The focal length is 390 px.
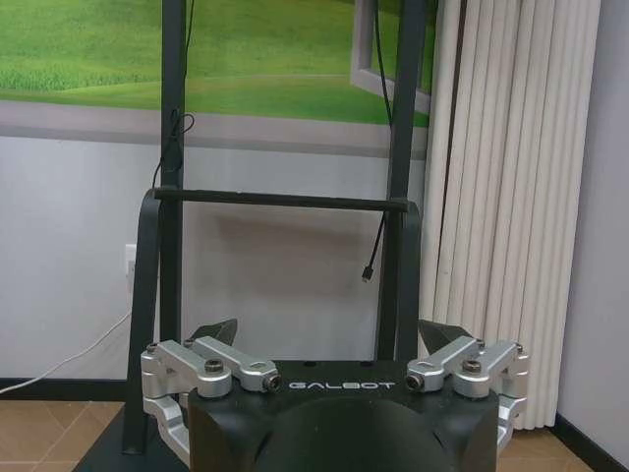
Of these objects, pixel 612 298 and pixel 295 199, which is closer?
pixel 295 199

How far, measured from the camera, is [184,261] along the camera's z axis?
1.01m

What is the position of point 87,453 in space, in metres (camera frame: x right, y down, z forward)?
(-0.417, 0.405, 0.717)

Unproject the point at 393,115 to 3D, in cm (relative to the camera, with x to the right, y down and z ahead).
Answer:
(19.1, -28.0, 87.1)

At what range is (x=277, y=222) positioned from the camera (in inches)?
39.71

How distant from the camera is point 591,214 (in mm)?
901

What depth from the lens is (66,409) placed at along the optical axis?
0.98 meters

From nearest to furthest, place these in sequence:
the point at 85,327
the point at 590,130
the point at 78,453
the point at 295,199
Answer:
the point at 295,199, the point at 78,453, the point at 590,130, the point at 85,327

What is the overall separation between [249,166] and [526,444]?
98.7cm

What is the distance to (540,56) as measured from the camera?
2.811 ft

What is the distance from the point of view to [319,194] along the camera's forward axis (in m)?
1.01

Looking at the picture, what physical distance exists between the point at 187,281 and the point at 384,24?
2.732ft

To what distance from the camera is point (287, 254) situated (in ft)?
3.35

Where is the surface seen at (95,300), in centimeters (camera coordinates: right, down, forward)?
(-55.9, 16.1, 99.9)

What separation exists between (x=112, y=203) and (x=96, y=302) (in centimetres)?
26.5

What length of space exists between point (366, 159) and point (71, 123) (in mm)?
740

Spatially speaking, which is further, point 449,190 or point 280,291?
point 280,291

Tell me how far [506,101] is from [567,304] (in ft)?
1.73

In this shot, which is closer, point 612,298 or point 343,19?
point 612,298

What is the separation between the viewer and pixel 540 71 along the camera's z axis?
86.1cm

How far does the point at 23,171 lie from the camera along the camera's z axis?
3.094ft

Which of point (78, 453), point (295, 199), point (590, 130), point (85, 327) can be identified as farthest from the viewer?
point (85, 327)

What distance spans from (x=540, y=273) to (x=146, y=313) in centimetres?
88.8
